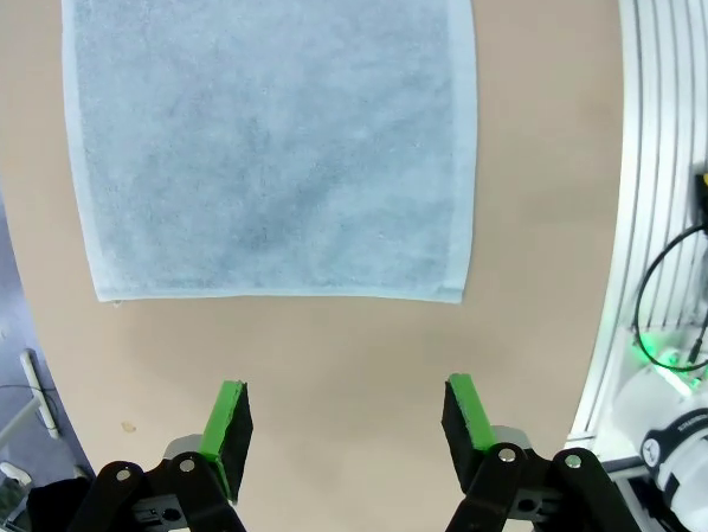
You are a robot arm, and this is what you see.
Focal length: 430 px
Query: I need to know if the spot at pixel column 638, row 126 is closer than 1000 mm to the camera. Yes or no?
Result: yes
Query: Judge whether the spot at pixel column 84, row 40 lies more than 100 mm away from the camera. Yes or no?
Result: yes
Query: How far does the spot at pixel column 251, row 501 lie from the point of view of this shot?
Result: I'd say 460 mm.
Query: What's the distance from my viewpoint to the spot at pixel column 372, row 421?
Result: About 402 mm from the camera.
Query: Is it the spot at pixel column 383, row 402 or the spot at pixel column 448, row 26 that's farther from the camera?
Result: It would be the spot at pixel column 383, row 402.
Query: Now find how far the spot at pixel column 84, row 40 is from the spot at pixel column 55, row 30.
Result: The distance is about 45 mm.
Query: Distance of the spot at pixel column 251, row 501 relative to the spot at pixel column 372, row 421?
Result: Just about 206 mm.
